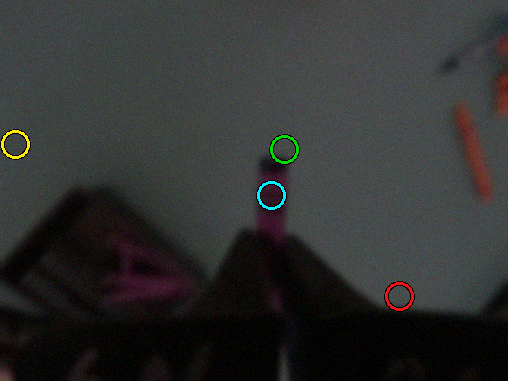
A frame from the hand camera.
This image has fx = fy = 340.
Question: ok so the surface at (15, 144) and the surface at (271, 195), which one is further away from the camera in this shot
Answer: The surface at (15, 144)

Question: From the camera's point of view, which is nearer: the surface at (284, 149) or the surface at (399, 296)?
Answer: The surface at (284, 149)

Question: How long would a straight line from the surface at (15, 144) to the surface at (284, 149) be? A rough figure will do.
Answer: 228 millimetres

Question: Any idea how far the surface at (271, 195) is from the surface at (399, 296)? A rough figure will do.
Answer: 309 millimetres

